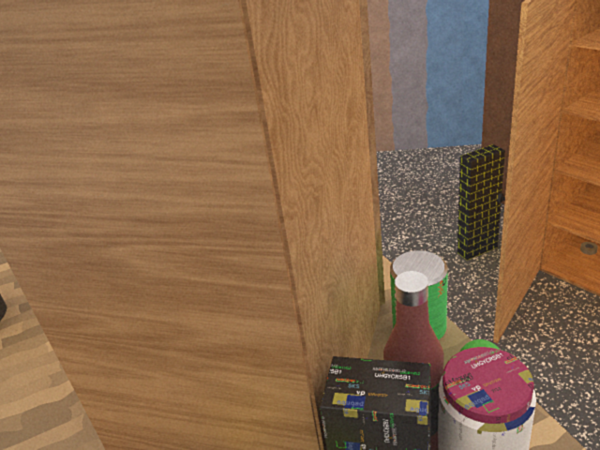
Query: Which is farther from the spot the photo was taken from, the spot at <200, 209> or the jar at pixel <486, 401>?
Result: the jar at pixel <486, 401>
Query: which is nearer, the spot at <41, 264> or the spot at <379, 266>
Result: the spot at <41, 264>
Query: How far from the camera would you say the spot at <90, 381> is (centimetres)?
Result: around 58.8 cm
Query: What distance separates the spot at <595, 269> from the camera (centimetres)?
Result: around 200.3 cm
Query: Distance from camera to the spot at <542, 366> minus distance to the spot at <135, 7>: what is it (centimetres)?
Result: around 135.0 cm
Query: Work out how far the spot at <200, 209> is from the jar at pixel <486, 401>. In centimetres, please.
Result: around 30.2 cm
